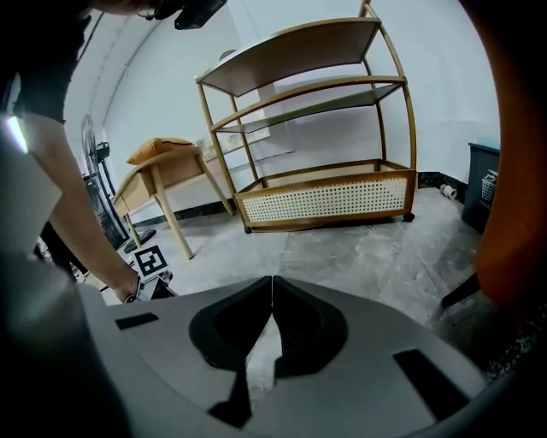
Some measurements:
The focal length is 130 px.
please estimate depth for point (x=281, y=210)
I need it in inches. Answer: approximately 18.2 in
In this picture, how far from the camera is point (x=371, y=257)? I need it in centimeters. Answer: approximately 29.5 cm
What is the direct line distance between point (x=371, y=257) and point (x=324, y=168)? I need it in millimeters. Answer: approximately 464 mm
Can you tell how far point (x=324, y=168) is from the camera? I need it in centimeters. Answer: approximately 60.0 cm
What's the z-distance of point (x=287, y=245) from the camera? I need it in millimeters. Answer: approximately 442 mm
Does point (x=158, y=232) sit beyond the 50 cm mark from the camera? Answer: yes
